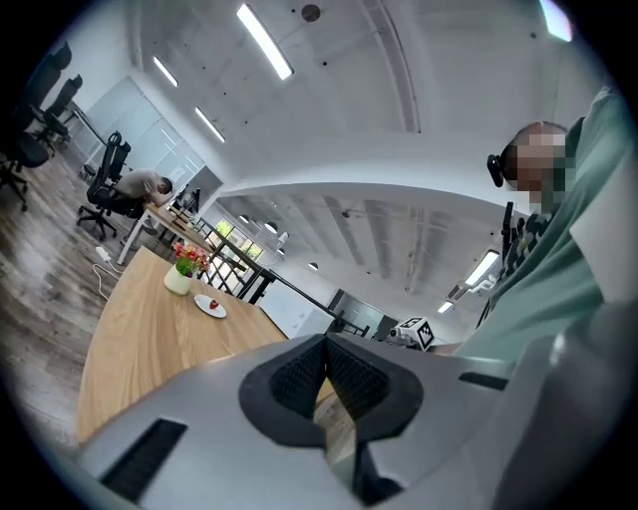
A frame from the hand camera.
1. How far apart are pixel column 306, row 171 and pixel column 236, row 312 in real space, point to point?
Approx. 212 centimeters.
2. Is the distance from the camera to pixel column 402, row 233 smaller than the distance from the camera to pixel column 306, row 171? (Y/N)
N.
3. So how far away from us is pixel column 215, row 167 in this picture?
Approx. 394 centimeters.
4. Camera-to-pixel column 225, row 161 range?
Approx. 411 centimeters.
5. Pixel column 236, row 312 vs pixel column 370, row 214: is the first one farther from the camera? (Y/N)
N.
